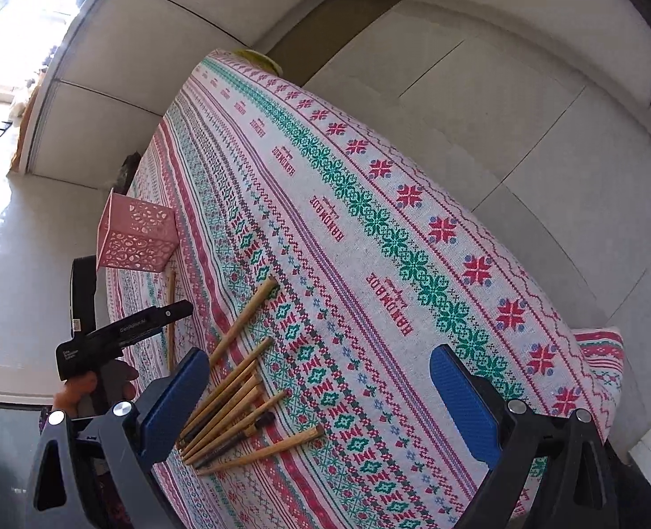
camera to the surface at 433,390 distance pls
The surface at 433,390 sits about 124 mm away.

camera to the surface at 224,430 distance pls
The surface at 224,430 sits about 209 mm away.

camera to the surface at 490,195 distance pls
The surface at 490,195 sits about 395 mm away.

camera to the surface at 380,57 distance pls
The surface at 380,57 sits about 548 mm away.

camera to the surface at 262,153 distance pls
The surface at 262,153 sits about 230 mm away.

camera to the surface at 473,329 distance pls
The surface at 473,329 sits about 118 mm away.

